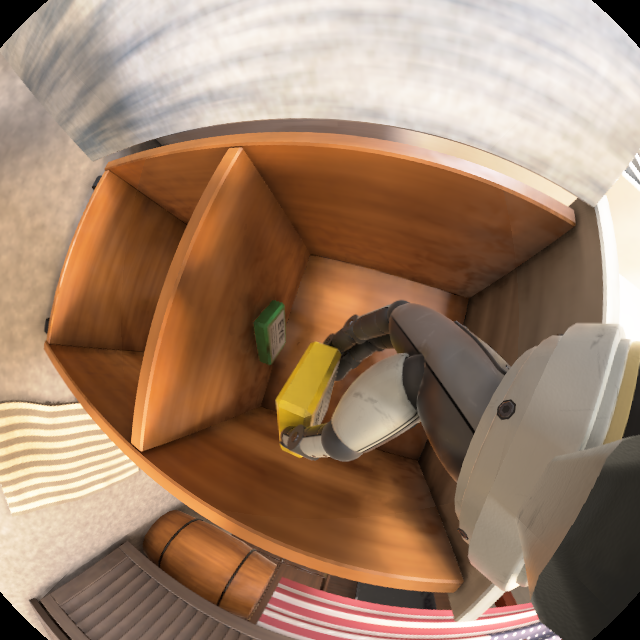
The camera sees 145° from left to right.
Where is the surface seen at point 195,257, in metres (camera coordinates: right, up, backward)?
(-0.094, 0.047, -0.171)

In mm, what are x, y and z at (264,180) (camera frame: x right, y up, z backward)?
(-55, 138, -220)

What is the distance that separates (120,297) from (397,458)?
0.515 meters

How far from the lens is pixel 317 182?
0.202 meters

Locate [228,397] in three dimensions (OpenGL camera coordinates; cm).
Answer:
(-11.0, -9.3, -28.1)

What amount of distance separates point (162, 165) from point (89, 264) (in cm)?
19.0

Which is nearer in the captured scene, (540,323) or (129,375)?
(540,323)

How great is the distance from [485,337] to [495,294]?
5.4 cm

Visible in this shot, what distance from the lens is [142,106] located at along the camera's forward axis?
122 mm

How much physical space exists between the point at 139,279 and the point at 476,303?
0.547 m

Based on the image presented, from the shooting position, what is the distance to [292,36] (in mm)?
70

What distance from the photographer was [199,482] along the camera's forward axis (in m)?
0.154

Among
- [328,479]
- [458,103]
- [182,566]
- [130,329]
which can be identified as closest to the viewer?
[458,103]

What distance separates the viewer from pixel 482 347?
65mm

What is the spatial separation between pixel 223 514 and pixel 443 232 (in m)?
0.296

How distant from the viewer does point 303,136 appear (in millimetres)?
156

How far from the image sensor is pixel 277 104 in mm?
119

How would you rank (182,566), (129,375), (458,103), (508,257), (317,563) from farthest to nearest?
(182,566) > (129,375) > (508,257) > (317,563) > (458,103)

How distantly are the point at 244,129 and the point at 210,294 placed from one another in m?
0.278

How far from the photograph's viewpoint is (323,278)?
1.317ft

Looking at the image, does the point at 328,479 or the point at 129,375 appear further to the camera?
the point at 129,375

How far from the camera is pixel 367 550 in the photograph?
127 millimetres

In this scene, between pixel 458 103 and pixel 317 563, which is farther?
pixel 317 563
